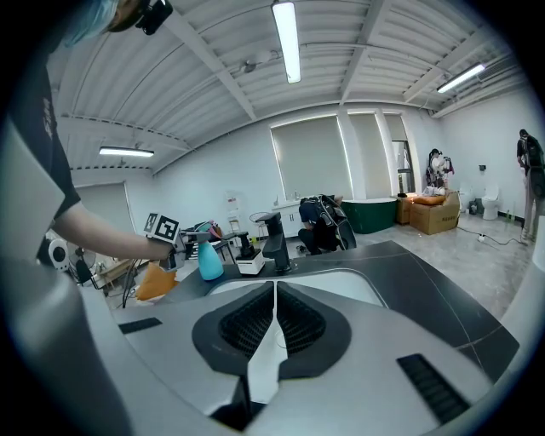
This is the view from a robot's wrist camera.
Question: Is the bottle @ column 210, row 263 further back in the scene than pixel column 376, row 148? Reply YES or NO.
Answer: NO.

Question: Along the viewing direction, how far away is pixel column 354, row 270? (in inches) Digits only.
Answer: 13.0

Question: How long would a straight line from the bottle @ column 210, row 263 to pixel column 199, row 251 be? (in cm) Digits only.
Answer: 5.9

